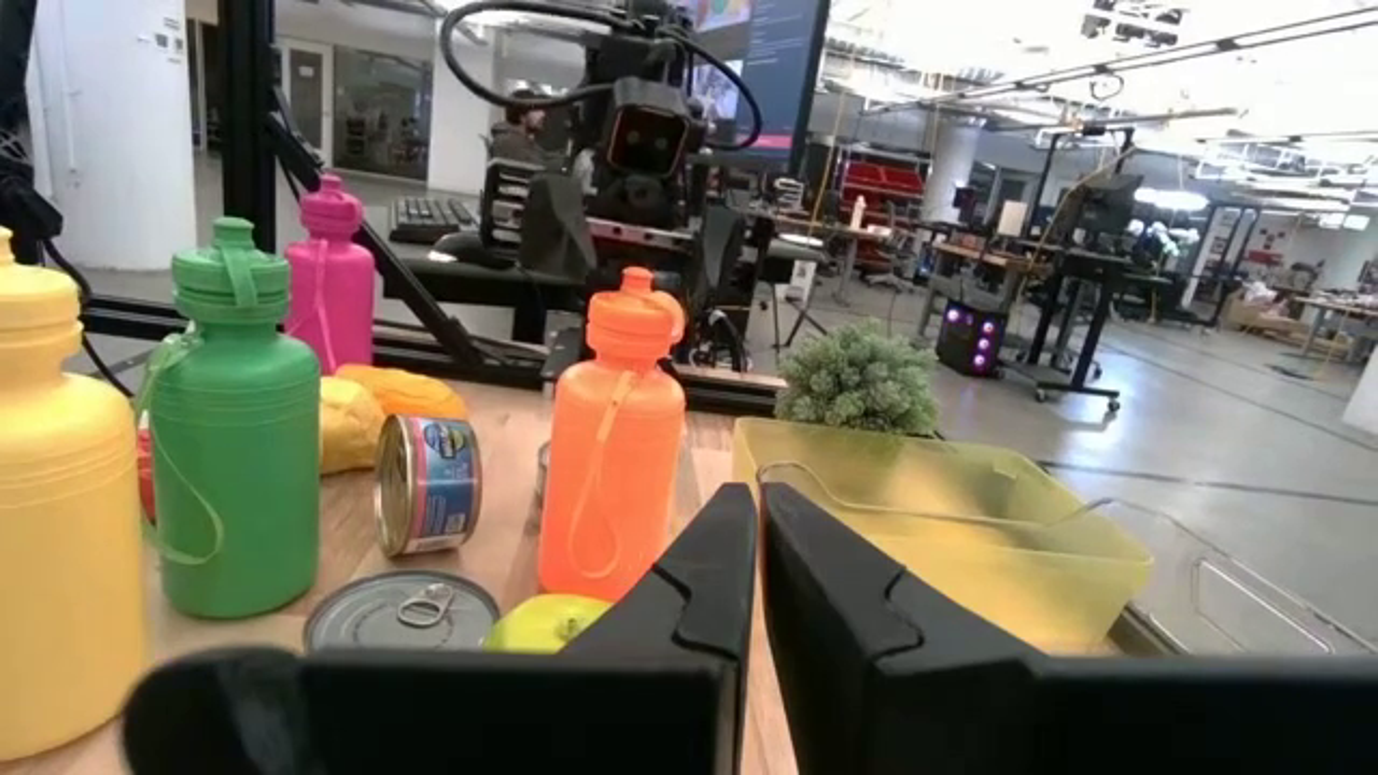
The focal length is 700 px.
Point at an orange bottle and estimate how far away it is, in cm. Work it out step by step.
Pixel: (619, 399)
Opposite edges: (554, 426), (678, 439)
Span in pixels = sqrt((678 - 554)^2 + (439 - 426)^2) = 125 px
True span: about 6.3 cm
Distance from the camera = focal length * true span / span in pixels = 700 * 6.3 / 125 = 35.3 cm
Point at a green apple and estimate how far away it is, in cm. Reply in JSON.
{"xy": [552, 616], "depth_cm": 29.9}
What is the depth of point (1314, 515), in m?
3.26
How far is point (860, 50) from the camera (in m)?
5.22
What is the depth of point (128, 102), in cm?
329.1
